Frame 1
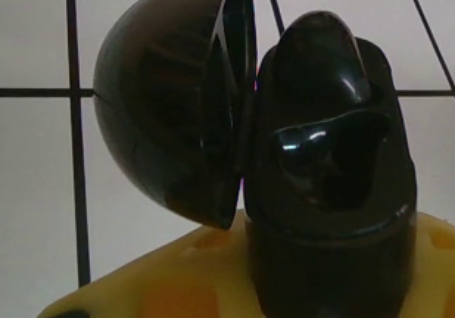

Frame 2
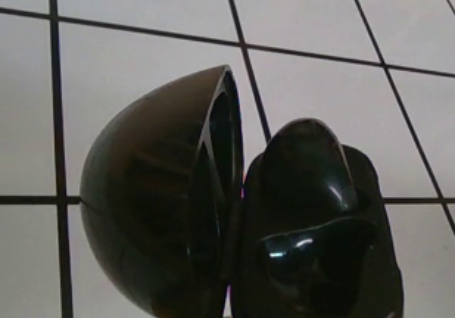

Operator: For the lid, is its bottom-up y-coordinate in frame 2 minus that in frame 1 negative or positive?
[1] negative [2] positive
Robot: 1
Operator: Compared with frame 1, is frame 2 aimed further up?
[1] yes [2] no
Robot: 1
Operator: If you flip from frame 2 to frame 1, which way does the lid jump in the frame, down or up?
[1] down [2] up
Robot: 2
